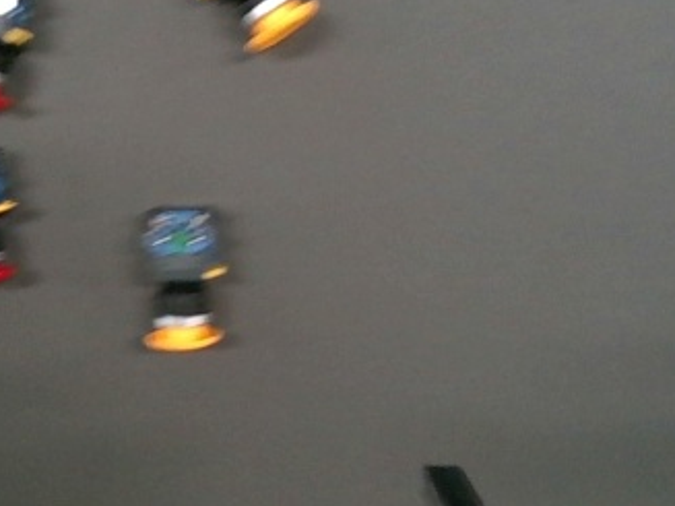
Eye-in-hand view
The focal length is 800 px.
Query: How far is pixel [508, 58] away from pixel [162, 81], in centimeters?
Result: about 19.2 centimeters
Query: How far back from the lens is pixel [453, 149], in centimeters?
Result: about 45.8 centimeters
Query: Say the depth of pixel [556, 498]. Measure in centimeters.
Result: about 50.4 centimeters
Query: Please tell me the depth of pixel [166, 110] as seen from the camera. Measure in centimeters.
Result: about 44.0 centimeters
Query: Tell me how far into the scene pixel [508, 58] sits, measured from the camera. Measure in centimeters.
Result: about 45.0 centimeters
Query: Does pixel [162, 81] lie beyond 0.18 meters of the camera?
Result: yes
